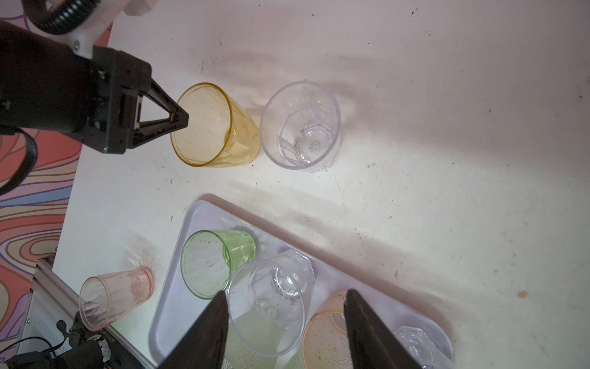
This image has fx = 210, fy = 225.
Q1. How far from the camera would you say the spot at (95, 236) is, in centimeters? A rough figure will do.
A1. Approximately 44 cm.

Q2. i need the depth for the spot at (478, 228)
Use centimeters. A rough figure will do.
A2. Looks like 22 cm.

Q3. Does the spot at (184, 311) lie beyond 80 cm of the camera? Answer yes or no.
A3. no

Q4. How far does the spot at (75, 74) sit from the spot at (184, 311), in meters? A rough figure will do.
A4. Estimated: 0.33 m.

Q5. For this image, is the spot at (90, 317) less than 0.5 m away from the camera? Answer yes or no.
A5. yes

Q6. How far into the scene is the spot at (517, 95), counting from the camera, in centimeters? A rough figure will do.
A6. Maybe 22 cm.

